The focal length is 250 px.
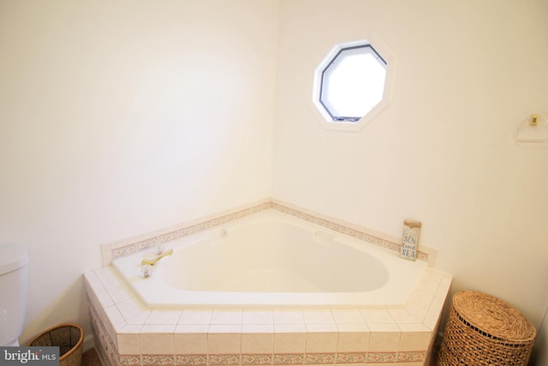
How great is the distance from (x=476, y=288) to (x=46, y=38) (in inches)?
102

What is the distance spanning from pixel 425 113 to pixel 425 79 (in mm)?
194

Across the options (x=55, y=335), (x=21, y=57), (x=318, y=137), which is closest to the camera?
(x=21, y=57)

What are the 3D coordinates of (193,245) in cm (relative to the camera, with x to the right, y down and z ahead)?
(-56, 44, 178)

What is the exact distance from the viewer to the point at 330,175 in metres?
1.99

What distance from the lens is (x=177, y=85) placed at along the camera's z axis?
160cm

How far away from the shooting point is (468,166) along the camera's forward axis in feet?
4.63

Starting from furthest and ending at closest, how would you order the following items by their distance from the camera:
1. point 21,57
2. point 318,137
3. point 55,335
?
point 318,137 > point 55,335 > point 21,57

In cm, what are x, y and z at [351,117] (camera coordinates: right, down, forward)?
(59, -50, 191)

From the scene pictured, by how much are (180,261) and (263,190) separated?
3.22 ft

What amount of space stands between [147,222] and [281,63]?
1623 millimetres

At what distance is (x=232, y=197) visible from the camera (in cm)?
214

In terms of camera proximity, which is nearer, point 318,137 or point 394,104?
point 394,104

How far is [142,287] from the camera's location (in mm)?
1301

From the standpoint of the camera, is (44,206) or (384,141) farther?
(384,141)

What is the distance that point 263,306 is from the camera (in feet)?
4.02

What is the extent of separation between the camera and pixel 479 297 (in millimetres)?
1376

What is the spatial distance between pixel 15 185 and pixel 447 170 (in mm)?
2234

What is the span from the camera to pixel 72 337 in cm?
141

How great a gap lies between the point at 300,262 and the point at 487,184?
4.55 ft

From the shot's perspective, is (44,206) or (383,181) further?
(383,181)

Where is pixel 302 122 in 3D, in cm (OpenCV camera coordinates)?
(24, -50, 208)

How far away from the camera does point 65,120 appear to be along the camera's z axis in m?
1.25
